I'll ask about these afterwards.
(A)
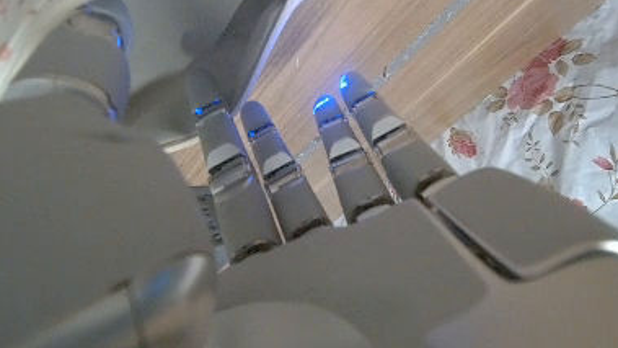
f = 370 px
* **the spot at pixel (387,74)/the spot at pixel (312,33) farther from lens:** spot at pixel (387,74)
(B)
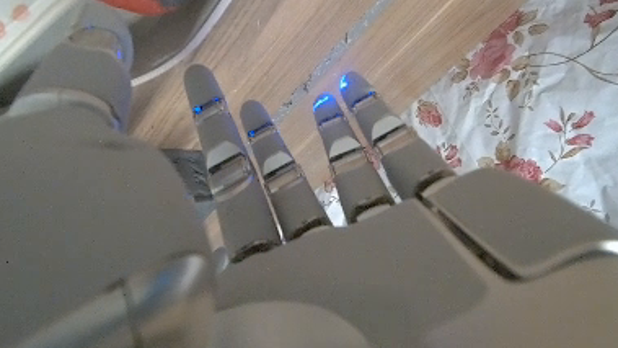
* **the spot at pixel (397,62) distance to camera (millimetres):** 418
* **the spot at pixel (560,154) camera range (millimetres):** 432
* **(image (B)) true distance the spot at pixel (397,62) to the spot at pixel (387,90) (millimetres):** 50
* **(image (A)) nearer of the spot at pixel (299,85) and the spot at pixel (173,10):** spot at pixel (173,10)
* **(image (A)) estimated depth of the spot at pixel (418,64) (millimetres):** 326
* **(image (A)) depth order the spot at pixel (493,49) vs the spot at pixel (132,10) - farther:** spot at pixel (493,49)
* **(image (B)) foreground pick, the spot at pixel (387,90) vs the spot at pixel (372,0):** spot at pixel (372,0)
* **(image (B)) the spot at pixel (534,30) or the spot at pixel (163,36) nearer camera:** spot at pixel (163,36)
